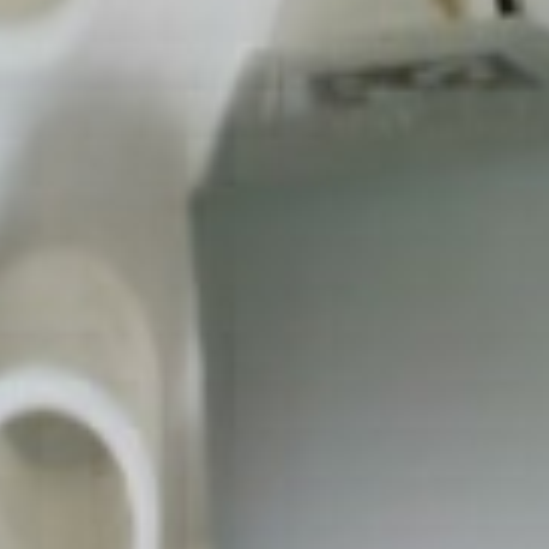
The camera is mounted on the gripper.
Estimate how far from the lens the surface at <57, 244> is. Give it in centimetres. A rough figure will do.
About 16 cm.
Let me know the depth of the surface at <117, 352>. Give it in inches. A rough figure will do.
Approximately 6 in.
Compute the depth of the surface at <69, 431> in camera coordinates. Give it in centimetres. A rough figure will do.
Approximately 17 cm.
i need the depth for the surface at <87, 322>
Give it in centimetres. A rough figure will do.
15 cm or so.
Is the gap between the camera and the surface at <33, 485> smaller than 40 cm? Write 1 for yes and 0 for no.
1
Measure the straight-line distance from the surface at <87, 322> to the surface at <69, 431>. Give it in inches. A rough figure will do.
Straight line: 1 in.
